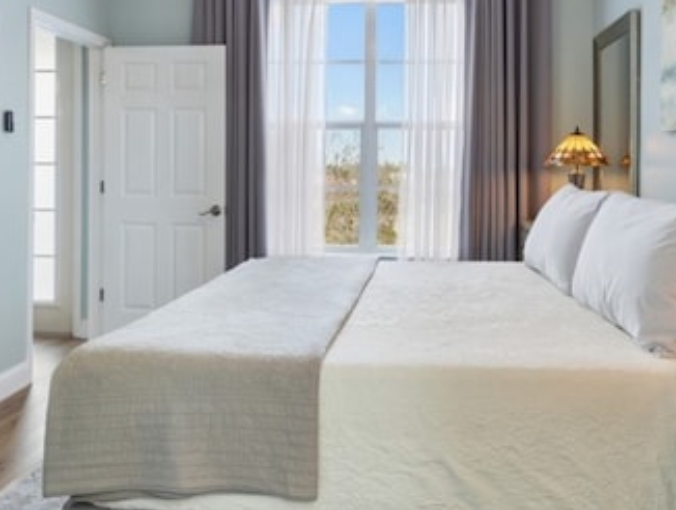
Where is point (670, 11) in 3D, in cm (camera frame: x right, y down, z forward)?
(144, -106, 258)

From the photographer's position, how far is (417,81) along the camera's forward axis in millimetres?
4097

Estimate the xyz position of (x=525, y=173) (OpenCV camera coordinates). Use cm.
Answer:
(122, -54, 402)

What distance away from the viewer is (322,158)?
13.9ft

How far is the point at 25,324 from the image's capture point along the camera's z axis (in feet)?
11.9

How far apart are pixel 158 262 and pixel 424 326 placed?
2.90 m

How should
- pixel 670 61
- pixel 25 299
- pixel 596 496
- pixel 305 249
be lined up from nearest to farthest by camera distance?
pixel 596 496 → pixel 670 61 → pixel 25 299 → pixel 305 249

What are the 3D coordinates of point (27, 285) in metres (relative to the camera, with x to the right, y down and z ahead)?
(-1.72, 0.15, 3.62)

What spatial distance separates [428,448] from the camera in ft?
4.77

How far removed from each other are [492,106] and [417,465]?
3.02 metres

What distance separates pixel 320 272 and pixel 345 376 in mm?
1259

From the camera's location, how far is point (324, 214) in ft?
14.1

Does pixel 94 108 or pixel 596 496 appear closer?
pixel 596 496

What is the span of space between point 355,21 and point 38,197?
104 inches

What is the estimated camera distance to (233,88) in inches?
164

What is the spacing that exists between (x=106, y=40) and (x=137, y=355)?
3.41 metres

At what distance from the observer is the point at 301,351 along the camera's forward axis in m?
1.55

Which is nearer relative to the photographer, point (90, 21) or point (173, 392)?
point (173, 392)

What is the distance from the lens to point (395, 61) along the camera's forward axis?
4.25 metres

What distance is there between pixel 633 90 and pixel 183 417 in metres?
2.80

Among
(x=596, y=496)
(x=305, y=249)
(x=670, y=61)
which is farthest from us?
(x=305, y=249)

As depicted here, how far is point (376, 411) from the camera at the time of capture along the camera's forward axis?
1.47 metres

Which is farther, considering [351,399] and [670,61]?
[670,61]
